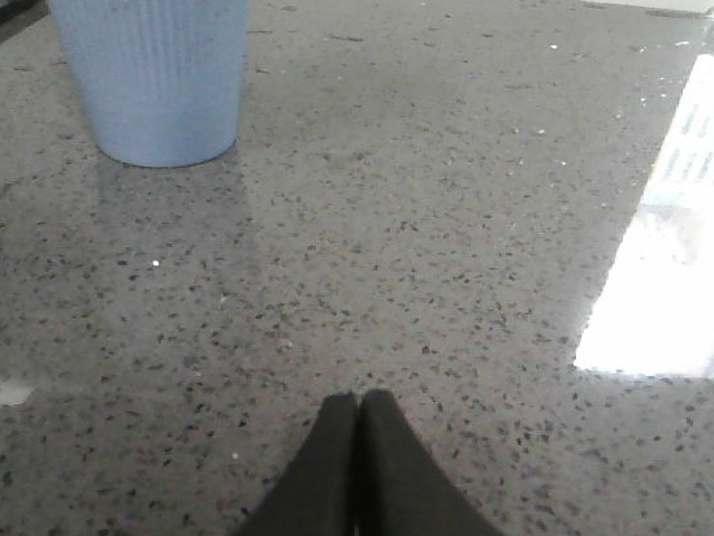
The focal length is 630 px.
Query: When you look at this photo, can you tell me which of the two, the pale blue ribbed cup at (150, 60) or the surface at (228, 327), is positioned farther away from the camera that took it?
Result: The pale blue ribbed cup at (150, 60).
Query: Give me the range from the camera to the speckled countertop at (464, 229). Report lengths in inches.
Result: 9.2in.
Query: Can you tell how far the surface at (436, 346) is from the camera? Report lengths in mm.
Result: 182mm.
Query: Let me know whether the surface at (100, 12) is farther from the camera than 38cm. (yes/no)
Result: No.
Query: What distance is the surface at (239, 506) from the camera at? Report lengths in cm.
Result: 13.9cm.
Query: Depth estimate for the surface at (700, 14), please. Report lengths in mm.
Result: 505mm.
